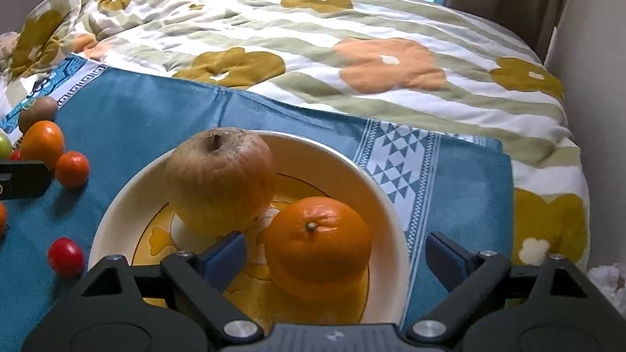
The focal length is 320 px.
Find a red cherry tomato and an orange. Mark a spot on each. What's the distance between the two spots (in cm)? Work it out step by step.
Red cherry tomato: pixel (65, 255), depth: about 16.4 cm
Orange: pixel (318, 244), depth: about 16.1 cm
Difference across the image: about 18.8 cm
Depth difference = 16.4 - 16.1 = 0.3 cm
Total distance = sqrt(difference across the image^2 + depth difference^2) = sqrt(18.8^2 + 0.3^2) = 18.8 cm
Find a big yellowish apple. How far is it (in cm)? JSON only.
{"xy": [218, 176], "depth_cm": 17.5}
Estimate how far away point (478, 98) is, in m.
0.68
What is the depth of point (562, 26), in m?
0.94
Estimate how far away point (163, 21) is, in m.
0.92
